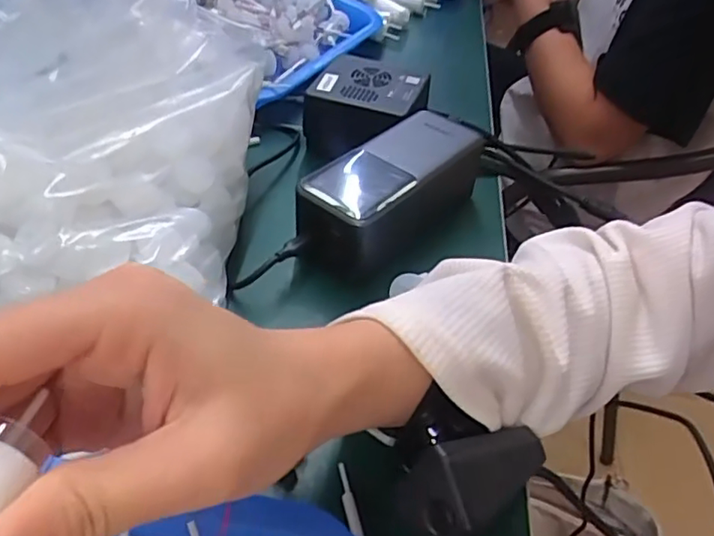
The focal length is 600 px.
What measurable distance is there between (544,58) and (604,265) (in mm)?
457

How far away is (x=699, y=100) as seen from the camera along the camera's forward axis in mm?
626

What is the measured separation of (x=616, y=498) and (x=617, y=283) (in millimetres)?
643

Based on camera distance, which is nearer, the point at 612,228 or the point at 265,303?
the point at 612,228

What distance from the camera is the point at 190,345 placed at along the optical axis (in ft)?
0.49

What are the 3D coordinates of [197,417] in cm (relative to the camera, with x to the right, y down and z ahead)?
(-4.0, 3.8, 15.0)

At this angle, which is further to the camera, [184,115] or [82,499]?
[184,115]

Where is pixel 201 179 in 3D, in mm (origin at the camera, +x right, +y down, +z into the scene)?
(-83, -47, 317)

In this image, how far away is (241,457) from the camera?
15.0 centimetres

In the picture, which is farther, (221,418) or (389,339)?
(389,339)

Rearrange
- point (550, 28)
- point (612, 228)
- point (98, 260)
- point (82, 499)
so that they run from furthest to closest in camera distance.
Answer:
1. point (550, 28)
2. point (612, 228)
3. point (98, 260)
4. point (82, 499)

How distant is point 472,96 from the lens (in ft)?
1.95

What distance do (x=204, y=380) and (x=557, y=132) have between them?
0.62 metres

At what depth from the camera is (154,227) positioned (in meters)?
0.28

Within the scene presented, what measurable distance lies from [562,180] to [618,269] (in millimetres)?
430

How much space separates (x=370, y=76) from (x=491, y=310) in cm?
26.2

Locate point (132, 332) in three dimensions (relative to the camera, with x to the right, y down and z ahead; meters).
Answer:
(-0.055, 0.016, 0.145)

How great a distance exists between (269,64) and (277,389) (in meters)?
0.40

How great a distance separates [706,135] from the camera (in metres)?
0.65

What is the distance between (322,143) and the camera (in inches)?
17.28

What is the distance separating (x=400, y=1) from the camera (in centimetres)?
63.4

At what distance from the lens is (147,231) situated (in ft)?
0.91

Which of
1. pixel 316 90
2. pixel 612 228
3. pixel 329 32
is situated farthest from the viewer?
pixel 329 32
